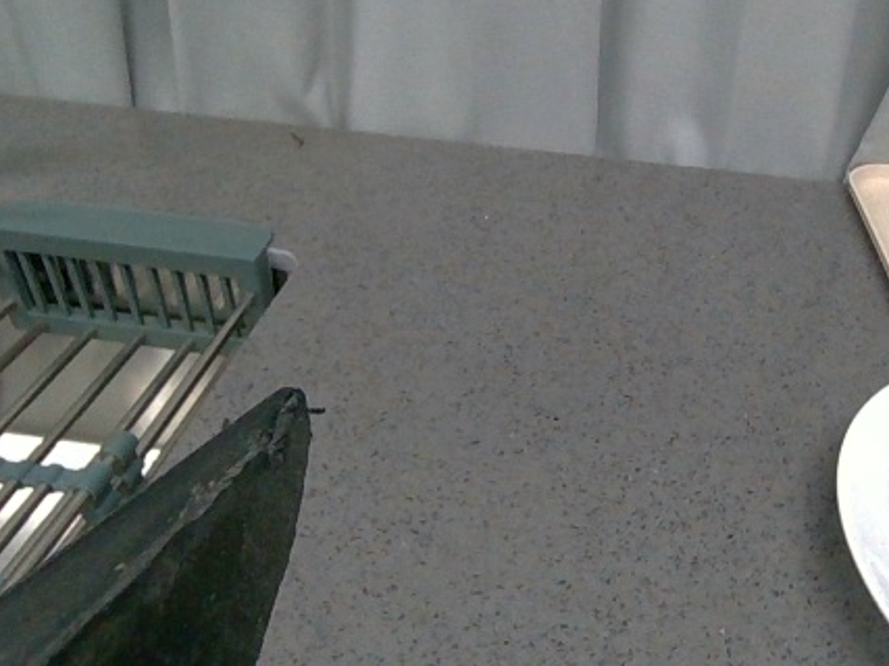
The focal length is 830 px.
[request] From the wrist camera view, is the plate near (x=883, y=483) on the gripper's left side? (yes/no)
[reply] No
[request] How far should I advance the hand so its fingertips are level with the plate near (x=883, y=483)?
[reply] To be level with the plate near (x=883, y=483), the gripper must still advance 19.3 centimetres.
